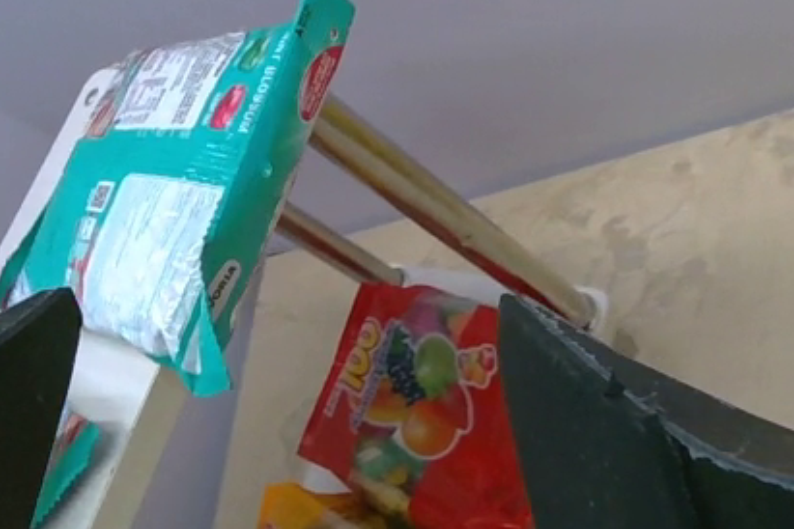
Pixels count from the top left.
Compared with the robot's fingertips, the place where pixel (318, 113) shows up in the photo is higher.
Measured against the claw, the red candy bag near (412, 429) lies right.
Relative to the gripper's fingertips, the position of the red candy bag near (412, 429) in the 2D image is lower.
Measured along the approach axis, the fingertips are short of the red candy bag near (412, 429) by 4.3 in.
